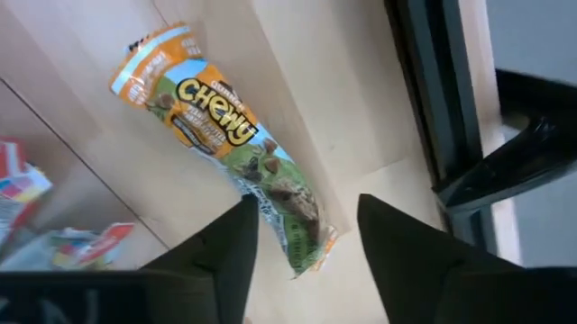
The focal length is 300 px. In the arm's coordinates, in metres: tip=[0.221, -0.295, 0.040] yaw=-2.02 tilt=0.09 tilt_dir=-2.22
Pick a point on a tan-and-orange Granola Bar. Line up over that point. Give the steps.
Tan-and-orange Granola Bar: at (225, 135)
Going straight down, the gripper lands at: (307, 187)
Error right in the image ≈ -0.033 m
Error up in the image ≈ 0.024 m
Image right, in the arm's axes = (cos(yaw), sin(yaw)) = (cos(-2.02), sin(-2.02)) = (-0.434, -0.901)
Image up, in the arm's axes = (-sin(yaw), cos(yaw)) = (0.901, -0.434)
Move = error right * image right + error up * image up = -0.033 * (-0.434, -0.901) + 0.024 * (0.901, -0.434) = (0.036, 0.019) m
Goal = tip + move = (0.221, -0.295) + (0.036, 0.019) = (0.257, -0.276) m
Distance to move = sqrt(0.036^2 + 0.019^2) = 0.041 m
Lined up before the move (within 0.02 m)? 0.041 >= 0.02, so no
